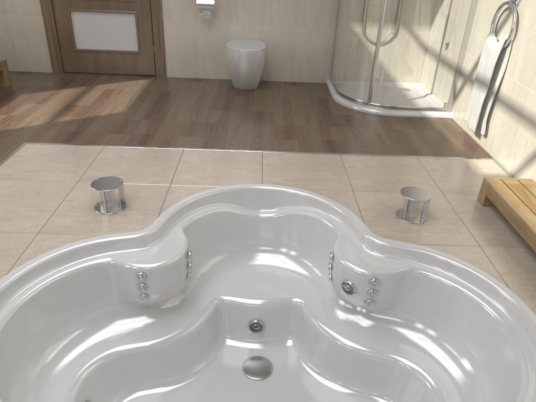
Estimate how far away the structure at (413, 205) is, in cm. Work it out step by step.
Edge pixels: (417, 186), (410, 222)
True span ~ 18.3 cm
Span in pixels = sqrt((417 - 410)**2 + (222 - 186)**2) = 37 px
Focal length ~ 460 px
Depth = focal length * true span / span in pixels = 460 * 18.3 / 37 = 227.5 cm
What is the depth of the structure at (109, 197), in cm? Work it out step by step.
Edge pixels: (107, 176), (107, 214)
True span ~ 18.6 cm
Span in pixels = 214 - 176 = 38 px
Depth = focal length * true span / span in pixels = 460 * 18.6 / 38 = 225.2 cm
